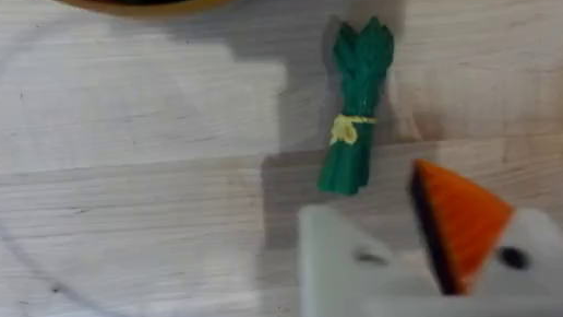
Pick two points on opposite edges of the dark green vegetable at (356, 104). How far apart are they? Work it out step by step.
Real size: about 9.6 cm
Edge pixels: (347, 195), (366, 22)
Apparent size = sqrt((366 - 347)^2 + (195 - 22)^2) = 174 px
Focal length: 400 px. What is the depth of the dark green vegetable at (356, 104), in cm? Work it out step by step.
Depth = focal length * real size / apparent size = 400 * 9.6 / 174 = 22.1 cm
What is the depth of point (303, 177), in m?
0.250
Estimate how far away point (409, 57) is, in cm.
24.1
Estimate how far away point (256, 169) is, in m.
0.245
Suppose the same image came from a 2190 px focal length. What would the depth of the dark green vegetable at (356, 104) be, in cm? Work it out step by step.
Depth = focal length * real size / apparent size = 2190 * 9.6 / 174 = 120.8 cm
